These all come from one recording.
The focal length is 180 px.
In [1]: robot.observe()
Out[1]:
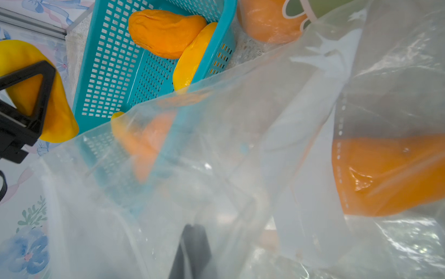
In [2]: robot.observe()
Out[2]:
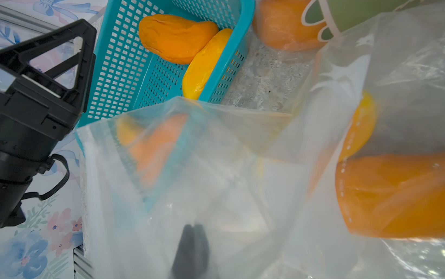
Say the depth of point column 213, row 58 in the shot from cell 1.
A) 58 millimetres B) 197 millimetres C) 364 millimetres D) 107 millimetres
B

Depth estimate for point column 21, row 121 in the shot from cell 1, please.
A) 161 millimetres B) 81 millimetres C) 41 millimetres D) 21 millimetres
A

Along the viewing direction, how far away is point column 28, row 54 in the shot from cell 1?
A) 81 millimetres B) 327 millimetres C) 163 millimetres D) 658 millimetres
C

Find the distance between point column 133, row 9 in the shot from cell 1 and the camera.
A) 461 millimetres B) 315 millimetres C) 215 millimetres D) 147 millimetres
B

